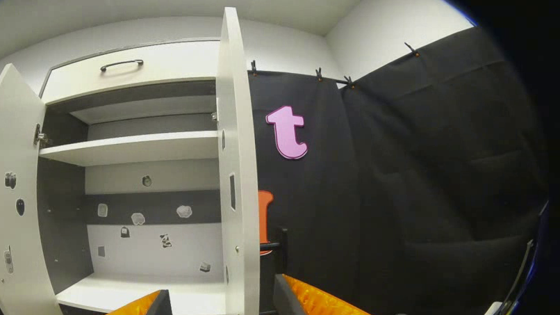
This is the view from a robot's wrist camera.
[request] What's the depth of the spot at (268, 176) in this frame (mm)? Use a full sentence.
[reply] The distance from the camera to the spot at (268, 176) is 858 mm.
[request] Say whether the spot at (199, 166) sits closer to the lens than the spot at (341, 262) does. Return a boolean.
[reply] True
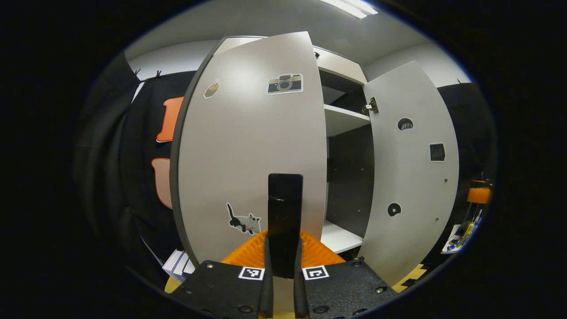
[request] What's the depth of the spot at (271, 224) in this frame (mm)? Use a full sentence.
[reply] The distance from the camera to the spot at (271, 224) is 91 mm.
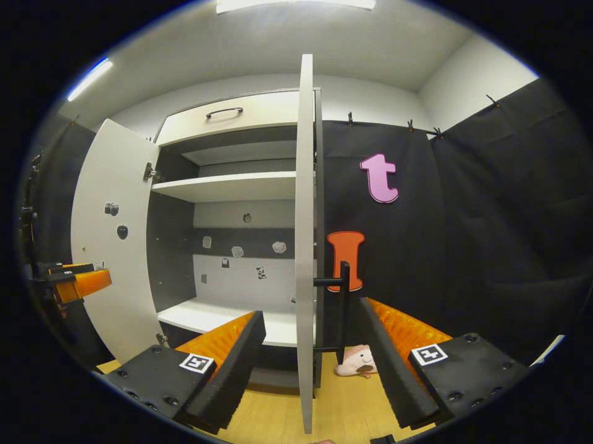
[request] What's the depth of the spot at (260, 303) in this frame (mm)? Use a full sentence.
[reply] The distance from the camera to the spot at (260, 303) is 656 mm.
